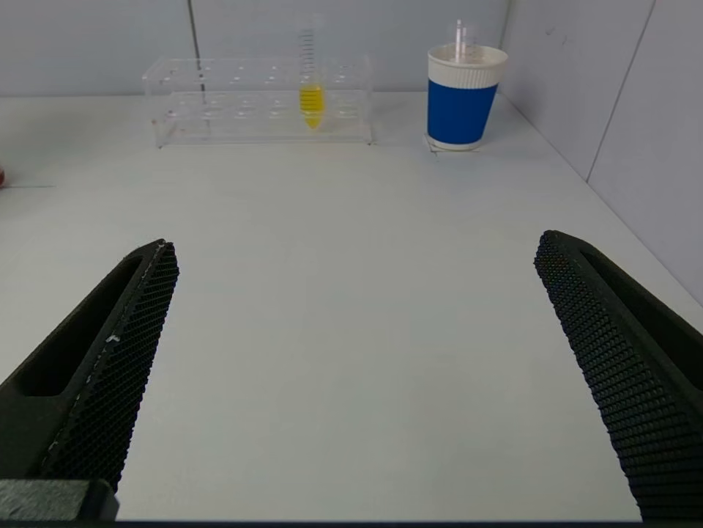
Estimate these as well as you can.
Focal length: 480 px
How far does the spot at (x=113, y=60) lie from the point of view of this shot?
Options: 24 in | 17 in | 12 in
24 in
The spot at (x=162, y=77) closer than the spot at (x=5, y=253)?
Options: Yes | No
No
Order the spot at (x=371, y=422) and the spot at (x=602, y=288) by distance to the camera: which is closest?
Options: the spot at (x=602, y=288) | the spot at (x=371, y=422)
the spot at (x=602, y=288)
